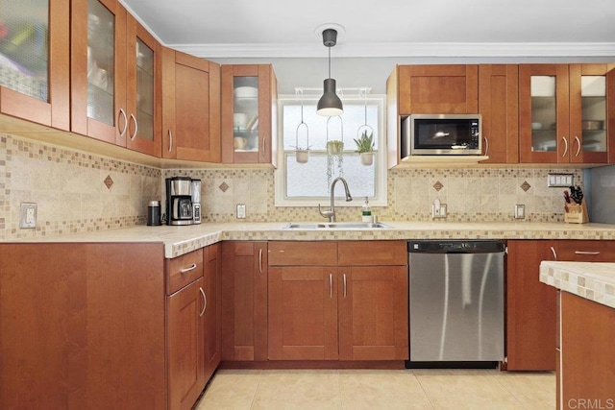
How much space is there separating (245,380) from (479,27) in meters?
2.99

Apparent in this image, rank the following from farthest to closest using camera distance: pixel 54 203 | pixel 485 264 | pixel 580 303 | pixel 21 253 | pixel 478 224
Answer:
pixel 478 224
pixel 485 264
pixel 54 203
pixel 21 253
pixel 580 303

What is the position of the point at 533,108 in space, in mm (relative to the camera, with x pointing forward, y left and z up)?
(2562, -1658, 711)

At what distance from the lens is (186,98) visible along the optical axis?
240 centimetres

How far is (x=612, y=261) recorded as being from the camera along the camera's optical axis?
212cm

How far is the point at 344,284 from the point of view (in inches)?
86.3

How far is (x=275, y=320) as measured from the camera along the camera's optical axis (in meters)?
2.21

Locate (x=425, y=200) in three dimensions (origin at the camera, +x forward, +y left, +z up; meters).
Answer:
(2.92, -0.98, 0.04)

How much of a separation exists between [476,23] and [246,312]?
2623 mm

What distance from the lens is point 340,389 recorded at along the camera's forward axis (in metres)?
2.04

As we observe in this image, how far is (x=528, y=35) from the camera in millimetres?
2768

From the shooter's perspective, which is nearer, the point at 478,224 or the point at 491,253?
the point at 491,253

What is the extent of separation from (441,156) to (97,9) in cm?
218

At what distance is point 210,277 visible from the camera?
6.64ft

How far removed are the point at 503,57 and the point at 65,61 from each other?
3123 mm

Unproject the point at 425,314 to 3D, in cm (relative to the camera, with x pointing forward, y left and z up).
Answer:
(218, -73, -68)

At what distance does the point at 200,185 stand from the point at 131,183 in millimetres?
478

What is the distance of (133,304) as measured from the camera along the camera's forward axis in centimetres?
150

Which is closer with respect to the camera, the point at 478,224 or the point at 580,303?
the point at 580,303

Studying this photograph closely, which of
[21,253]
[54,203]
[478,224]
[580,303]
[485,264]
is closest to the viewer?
[580,303]

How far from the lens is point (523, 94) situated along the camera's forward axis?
2541mm

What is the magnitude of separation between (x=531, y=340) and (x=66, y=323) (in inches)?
99.9

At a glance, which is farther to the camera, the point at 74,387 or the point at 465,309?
the point at 465,309
